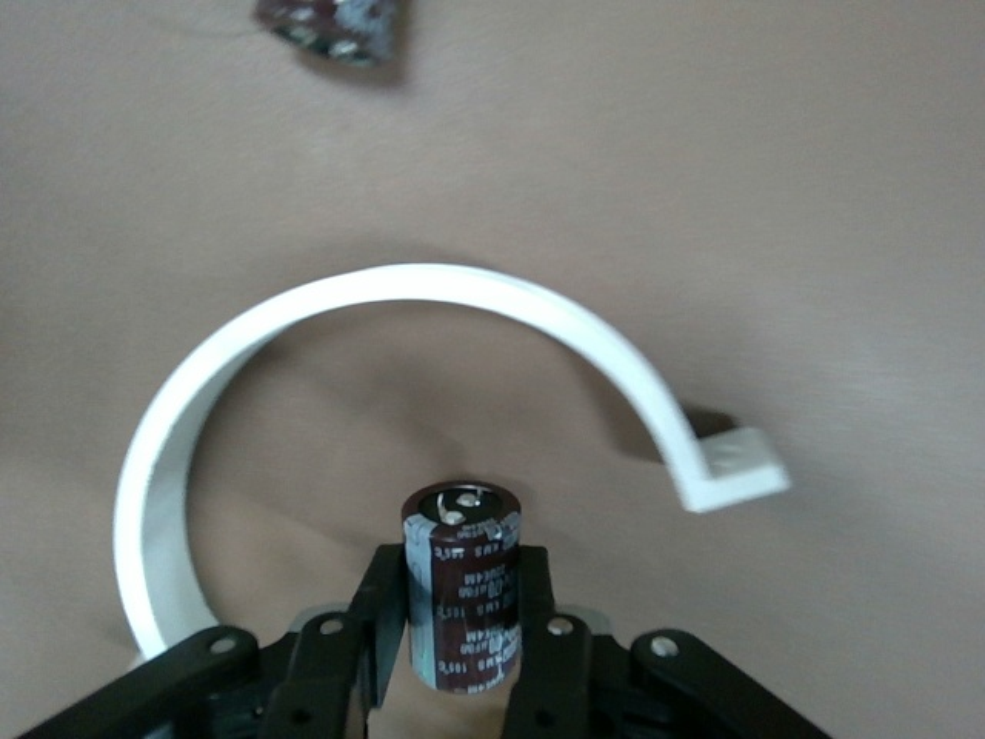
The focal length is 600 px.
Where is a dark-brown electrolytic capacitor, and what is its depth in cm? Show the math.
Position in the image: (462, 585)
Edges: (461, 481), (461, 693)
Apparent size = 693 - 481 = 212 px
Physical size ~ 5.2 cm
Depth = focal length * physical size / apparent size = 600 * 5.2 / 212 = 14.7 cm
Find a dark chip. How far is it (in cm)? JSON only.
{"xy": [331, 23], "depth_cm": 12.4}
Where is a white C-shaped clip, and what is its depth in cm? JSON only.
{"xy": [387, 294], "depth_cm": 14.9}
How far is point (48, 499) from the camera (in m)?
0.179
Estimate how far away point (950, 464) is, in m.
0.177
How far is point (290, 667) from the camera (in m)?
0.102
